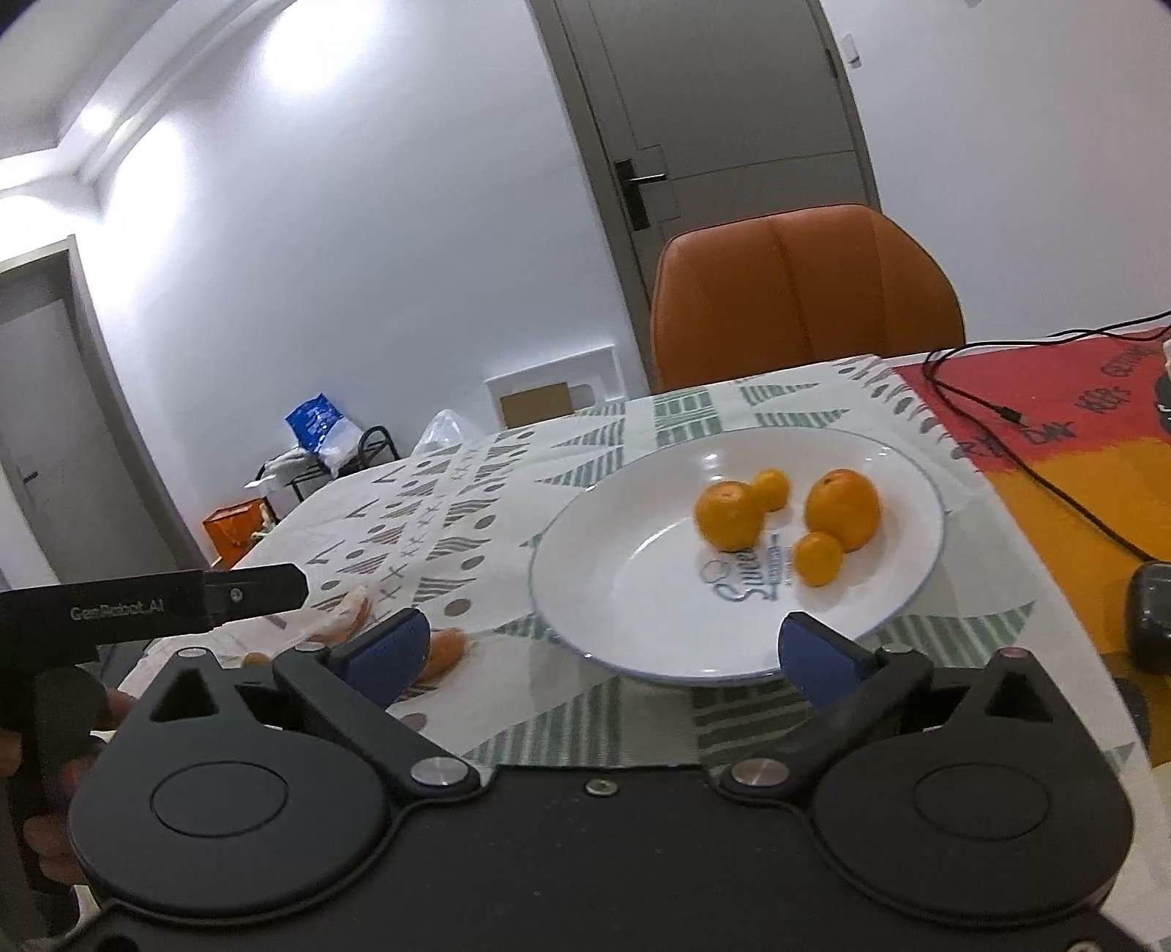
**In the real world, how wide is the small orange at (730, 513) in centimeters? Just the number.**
3.7

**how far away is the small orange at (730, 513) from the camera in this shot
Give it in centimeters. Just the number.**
28.2

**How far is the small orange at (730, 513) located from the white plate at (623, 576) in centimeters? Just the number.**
6.7

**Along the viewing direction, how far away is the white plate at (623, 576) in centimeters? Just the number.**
29.6

